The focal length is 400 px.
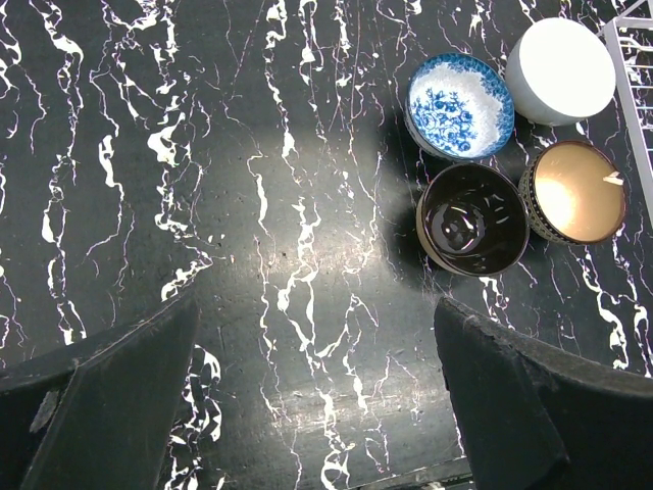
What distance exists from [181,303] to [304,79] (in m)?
0.368

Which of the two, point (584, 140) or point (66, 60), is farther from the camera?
point (584, 140)

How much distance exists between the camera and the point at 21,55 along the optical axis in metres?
0.383

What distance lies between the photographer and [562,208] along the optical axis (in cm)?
44.6

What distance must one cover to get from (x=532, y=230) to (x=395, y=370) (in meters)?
0.227

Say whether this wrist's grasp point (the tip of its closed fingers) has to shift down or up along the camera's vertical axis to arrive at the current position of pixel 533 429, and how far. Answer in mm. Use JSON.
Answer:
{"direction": "down", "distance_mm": 18}

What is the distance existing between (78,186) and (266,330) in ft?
0.733

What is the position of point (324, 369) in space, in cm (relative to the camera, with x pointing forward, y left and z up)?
(38.5, -0.6, -11.7)

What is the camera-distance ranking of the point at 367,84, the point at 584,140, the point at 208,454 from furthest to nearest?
1. the point at 584,140
2. the point at 367,84
3. the point at 208,454

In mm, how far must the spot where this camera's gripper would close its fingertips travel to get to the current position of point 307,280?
249

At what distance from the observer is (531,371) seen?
0.082 m

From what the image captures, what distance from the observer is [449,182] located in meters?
0.395

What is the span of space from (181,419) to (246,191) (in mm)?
220

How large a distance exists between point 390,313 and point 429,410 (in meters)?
0.103

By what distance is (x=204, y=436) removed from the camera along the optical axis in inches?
13.99

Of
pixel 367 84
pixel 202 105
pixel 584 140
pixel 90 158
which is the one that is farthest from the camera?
pixel 584 140

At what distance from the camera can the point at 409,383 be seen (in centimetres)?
39.8

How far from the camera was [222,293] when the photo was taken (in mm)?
380

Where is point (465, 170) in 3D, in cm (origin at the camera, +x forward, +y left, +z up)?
(38.8, -14.3, 7.5)

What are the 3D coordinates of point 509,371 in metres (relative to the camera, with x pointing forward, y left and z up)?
(0.091, -0.044, -0.028)

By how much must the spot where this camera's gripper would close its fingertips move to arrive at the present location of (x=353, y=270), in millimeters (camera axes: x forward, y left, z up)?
(259, -37, -4)

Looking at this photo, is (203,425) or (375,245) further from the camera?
(375,245)

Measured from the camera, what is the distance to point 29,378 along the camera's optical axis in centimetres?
6.6

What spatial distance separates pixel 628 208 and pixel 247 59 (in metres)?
0.487

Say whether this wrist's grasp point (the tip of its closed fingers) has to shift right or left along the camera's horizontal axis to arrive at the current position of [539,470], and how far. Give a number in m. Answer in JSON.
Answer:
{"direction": "right", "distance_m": 0.046}

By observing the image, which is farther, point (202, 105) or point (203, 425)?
point (202, 105)

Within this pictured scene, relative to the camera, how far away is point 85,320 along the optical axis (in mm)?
354
